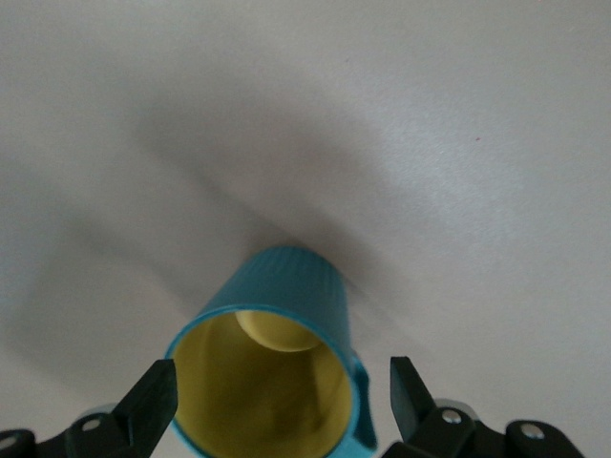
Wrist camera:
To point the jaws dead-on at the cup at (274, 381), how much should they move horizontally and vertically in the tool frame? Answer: left 0.8 cm; down 3.1 cm
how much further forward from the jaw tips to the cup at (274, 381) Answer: 4.3 cm
